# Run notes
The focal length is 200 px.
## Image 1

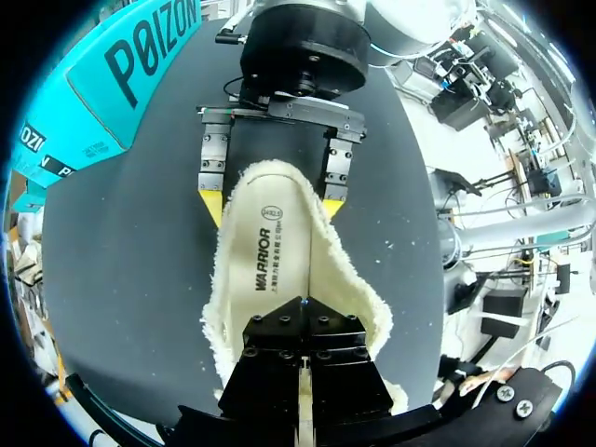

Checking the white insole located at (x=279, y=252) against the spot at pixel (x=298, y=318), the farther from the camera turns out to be the white insole located at (x=279, y=252).
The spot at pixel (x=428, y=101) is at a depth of 138.1 cm.
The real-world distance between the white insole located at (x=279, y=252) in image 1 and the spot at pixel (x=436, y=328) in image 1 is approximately 26.8 cm.
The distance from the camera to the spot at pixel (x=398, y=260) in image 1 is 21.7 cm.
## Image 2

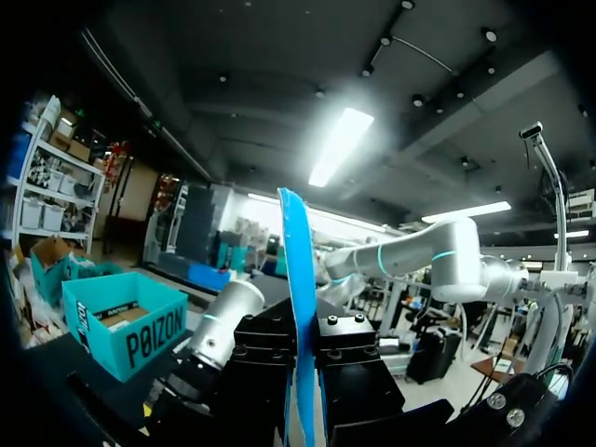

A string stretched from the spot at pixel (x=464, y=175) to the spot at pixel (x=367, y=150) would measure 165.1 cm.
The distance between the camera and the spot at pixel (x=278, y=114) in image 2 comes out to 230.8 cm.
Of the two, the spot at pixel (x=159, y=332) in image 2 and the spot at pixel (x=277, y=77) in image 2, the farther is the spot at pixel (x=277, y=77) in image 2.
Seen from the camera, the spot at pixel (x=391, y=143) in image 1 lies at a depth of 24.6 cm.
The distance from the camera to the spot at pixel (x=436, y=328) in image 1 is 22.3 cm.
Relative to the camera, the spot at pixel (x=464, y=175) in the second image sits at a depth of 223.2 cm.
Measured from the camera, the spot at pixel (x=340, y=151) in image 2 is 215.5 cm away.
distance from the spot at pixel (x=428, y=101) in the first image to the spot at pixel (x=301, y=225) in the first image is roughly 218.3 cm
